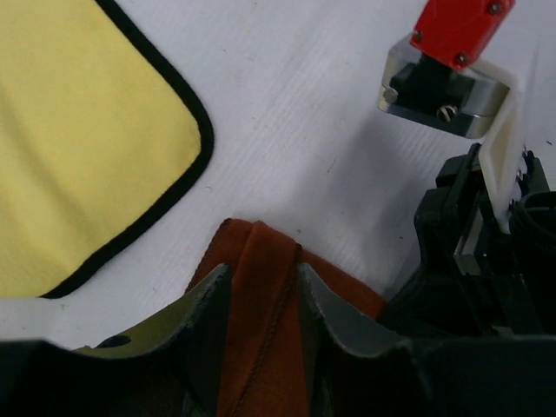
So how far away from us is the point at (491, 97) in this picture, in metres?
0.102 metres.
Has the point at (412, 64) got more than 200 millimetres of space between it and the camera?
Nope.
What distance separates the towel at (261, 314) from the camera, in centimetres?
21.2 centimetres.
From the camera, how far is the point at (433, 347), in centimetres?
3.3 centimetres.
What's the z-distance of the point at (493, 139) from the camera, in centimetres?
10.8 centimetres.
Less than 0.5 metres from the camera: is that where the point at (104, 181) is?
Yep.
